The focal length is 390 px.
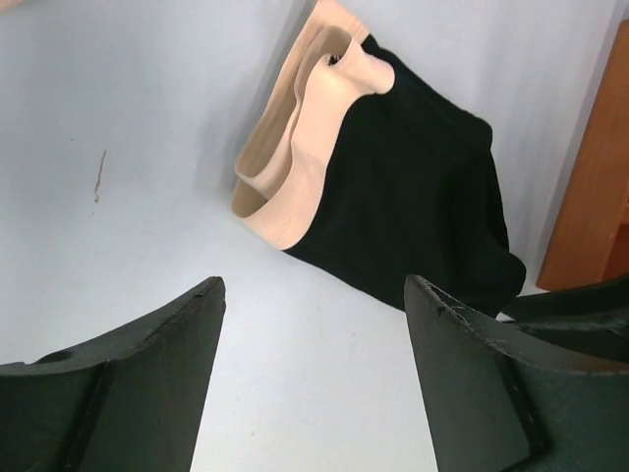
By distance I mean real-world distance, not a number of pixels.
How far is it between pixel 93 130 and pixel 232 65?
7.7cm

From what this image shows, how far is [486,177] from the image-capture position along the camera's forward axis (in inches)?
11.50

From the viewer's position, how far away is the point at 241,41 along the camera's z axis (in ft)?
0.670

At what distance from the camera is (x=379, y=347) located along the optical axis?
28.1 centimetres

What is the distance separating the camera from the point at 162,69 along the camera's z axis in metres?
0.190

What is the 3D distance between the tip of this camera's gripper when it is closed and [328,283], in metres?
0.104

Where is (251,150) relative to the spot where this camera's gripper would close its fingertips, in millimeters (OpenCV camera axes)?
(-33, -63, 56)

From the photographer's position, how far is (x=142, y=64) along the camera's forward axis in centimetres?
18.5

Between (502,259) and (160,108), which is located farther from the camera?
(502,259)

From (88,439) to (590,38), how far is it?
1.460 feet

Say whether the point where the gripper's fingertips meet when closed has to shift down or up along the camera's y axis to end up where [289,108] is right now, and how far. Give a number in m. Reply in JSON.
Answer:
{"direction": "up", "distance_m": 0.088}

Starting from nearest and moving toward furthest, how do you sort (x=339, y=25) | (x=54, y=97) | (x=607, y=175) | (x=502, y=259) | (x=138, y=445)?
(x=138, y=445) < (x=54, y=97) < (x=339, y=25) < (x=502, y=259) < (x=607, y=175)

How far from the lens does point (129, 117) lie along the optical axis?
18.6 centimetres

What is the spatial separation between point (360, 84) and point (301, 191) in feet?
0.226

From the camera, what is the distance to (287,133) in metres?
0.198

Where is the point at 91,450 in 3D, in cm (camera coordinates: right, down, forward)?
(-4.0, 3.8, 6.6)

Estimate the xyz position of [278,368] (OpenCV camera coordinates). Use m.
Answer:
(-0.024, 0.085, 0.245)

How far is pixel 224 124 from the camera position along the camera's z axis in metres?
0.208

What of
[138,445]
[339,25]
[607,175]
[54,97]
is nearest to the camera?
[138,445]

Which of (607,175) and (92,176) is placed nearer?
(92,176)

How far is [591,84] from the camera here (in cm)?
34.9

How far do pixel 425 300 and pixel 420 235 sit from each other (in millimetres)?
157

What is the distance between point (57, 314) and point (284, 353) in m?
0.127

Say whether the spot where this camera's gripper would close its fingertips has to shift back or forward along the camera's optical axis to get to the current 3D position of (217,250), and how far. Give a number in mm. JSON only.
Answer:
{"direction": "forward", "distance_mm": 67}

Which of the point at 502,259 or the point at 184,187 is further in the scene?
the point at 502,259

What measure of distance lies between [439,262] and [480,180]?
7.0 cm

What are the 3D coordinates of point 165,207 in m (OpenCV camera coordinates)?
(-0.079, -0.015, 0.200)
